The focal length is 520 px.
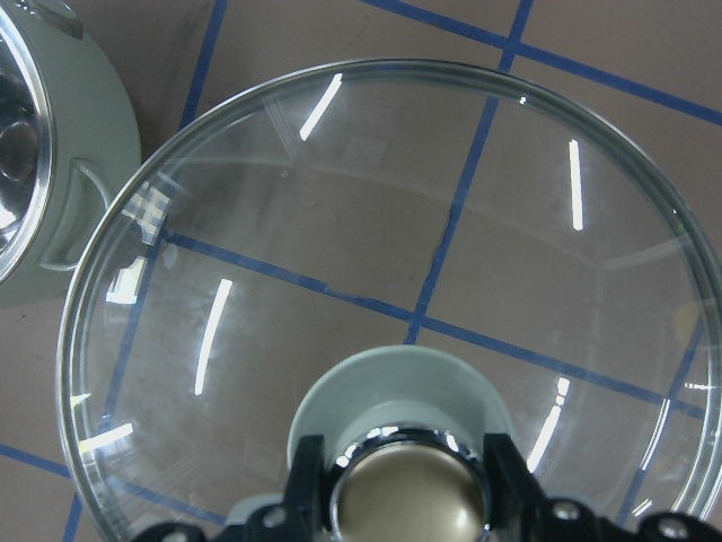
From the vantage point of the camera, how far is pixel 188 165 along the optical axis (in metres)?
0.216

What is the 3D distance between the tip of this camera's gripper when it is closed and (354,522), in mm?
31

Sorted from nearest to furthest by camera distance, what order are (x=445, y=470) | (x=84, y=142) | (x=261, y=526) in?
(x=261, y=526), (x=445, y=470), (x=84, y=142)

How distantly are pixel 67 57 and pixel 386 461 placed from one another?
341mm

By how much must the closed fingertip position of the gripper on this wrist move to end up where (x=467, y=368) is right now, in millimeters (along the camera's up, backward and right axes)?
(27, -9, 22)

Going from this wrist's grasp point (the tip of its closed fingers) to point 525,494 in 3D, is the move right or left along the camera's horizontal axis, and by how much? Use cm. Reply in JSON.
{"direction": "right", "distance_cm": 2.6}

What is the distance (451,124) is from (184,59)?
0.748 ft

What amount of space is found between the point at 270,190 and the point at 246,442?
0.225 meters

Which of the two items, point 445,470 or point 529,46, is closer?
point 445,470

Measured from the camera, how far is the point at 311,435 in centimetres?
15.3

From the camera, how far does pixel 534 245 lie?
0.441 meters

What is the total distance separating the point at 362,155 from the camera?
45.4 cm

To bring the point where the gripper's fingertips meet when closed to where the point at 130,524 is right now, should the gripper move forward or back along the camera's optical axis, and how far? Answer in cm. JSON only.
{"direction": "forward", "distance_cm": 5.1}

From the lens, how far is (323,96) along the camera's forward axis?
22.6 cm

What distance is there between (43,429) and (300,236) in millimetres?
295

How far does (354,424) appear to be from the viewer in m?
0.154

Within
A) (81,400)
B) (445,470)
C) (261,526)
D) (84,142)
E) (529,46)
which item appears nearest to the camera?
(261,526)

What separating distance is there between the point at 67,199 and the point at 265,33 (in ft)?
0.686

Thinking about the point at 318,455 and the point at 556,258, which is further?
the point at 556,258

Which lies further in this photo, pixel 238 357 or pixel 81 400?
pixel 238 357

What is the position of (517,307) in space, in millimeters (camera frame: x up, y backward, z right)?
(-35, -448, 128)

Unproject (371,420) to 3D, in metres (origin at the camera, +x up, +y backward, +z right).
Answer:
(-0.044, -0.150, 0.001)

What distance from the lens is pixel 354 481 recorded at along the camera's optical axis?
0.133 metres

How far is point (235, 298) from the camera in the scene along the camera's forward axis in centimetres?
45.2

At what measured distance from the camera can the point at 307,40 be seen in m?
0.427

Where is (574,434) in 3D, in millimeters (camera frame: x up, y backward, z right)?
(-140, -437, 174)

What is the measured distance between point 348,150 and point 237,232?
0.120 m
